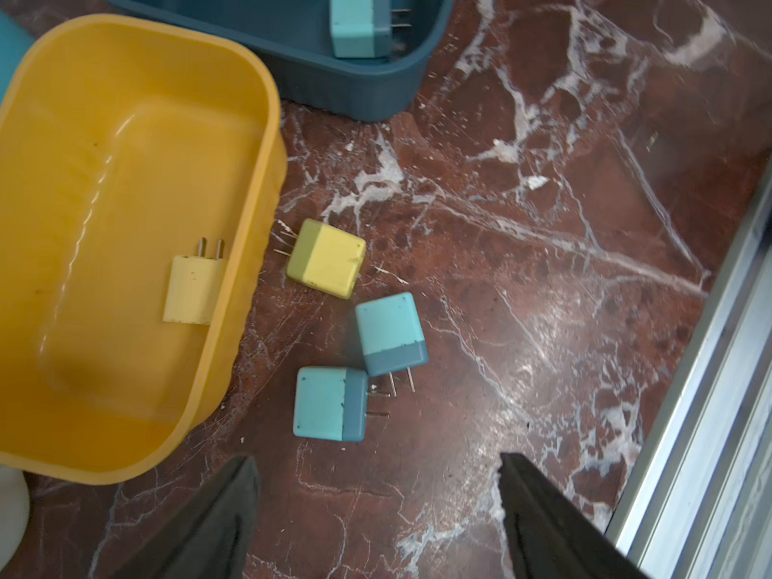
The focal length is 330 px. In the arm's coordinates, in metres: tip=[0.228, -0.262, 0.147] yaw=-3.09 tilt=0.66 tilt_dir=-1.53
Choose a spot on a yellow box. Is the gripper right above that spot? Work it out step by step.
Yellow box: pixel (266, 149)
Going straight down, the gripper lands at: (375, 403)
Gap right in the picture ~ -0.064 m
Gap up in the picture ~ 0.140 m
Picture right, in the arm's axes = (cos(yaw), sin(yaw)) = (cos(-3.09), sin(-3.09)) = (-0.999, -0.052)
Picture up, in the arm's axes = (-sin(yaw), cos(yaw)) = (0.052, -0.999)
Move = gap right * picture right + gap up * picture up = -0.064 * (-0.999, -0.052) + 0.140 * (0.052, -0.999) = (0.071, -0.137) m
New position = tip + move = (0.228, -0.262) + (0.071, -0.137) = (0.299, -0.399) m
Distance to move = sqrt(0.071**2 + (-0.137)**2) = 0.154 m
Lined up (within 0.02 m)? 0.154 >= 0.02, so no
